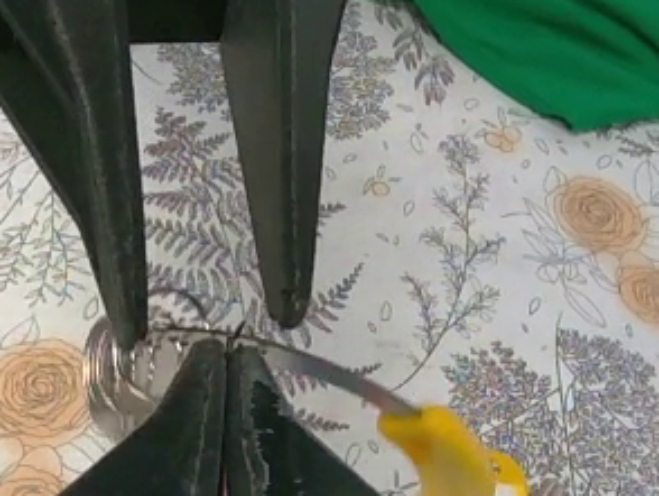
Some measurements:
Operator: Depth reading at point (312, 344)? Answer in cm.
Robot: 32
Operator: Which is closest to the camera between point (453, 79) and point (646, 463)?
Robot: point (646, 463)
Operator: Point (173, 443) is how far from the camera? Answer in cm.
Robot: 10
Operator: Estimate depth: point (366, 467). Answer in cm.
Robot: 30
